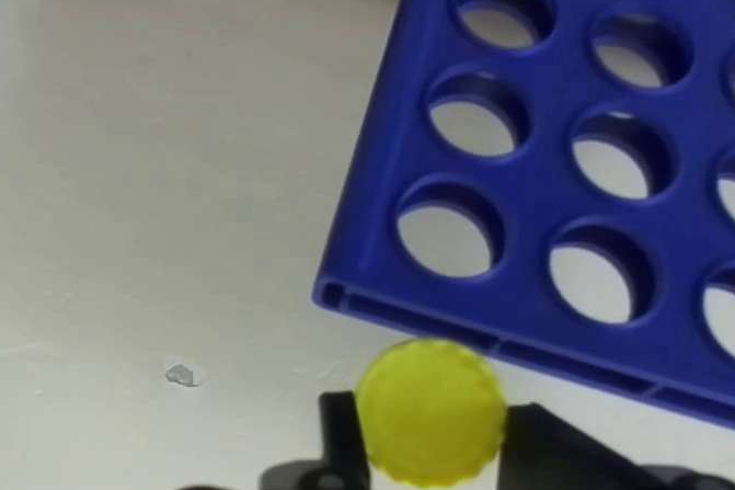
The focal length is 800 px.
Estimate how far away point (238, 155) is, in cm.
39.2
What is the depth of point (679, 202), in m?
0.187
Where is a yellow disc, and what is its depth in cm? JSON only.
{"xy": [429, 413], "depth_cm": 16.6}
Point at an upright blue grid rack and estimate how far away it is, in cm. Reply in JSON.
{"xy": [359, 253], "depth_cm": 17.3}
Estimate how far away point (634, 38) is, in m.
0.208
